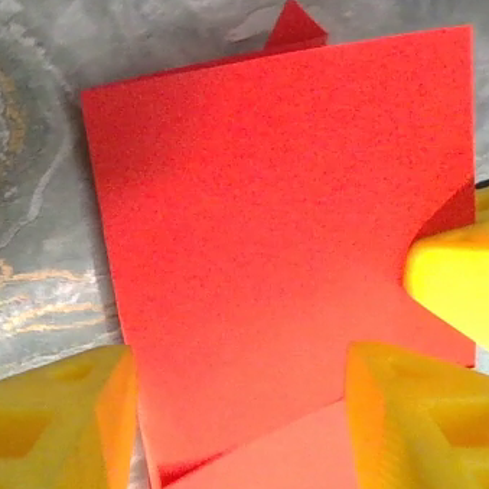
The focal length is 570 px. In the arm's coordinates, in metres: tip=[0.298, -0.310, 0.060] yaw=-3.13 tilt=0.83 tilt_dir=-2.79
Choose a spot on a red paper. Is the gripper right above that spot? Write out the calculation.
Red paper: pixel (269, 182)
Spot straight below the gripper: (90, 292)
Error right in the picture ≈ 0.035 m
Error up in the picture ≈ 0.023 m
Picture right, in the arm's axes = (cos(yaw), sin(yaw)) = (cos(-3.13), sin(-3.13)) = (-1.000, -0.012)
Picture up, in the arm's axes = (-sin(yaw), cos(yaw)) = (0.012, -1.000)
Move = error right × picture right + error up × picture up = 0.035 × (-1.000, -0.012) + 0.023 × (0.012, -1.000) = (-0.035, -0.023) m
New position = tip + move = (0.298, -0.310) + (-0.035, -0.023) = (0.263, -0.333) m
Length of the move = √((-0.035)² + (-0.023)²) = 0.042 m
Lined up (within 0.02 m)? 0.042 ≥ 0.02, so no
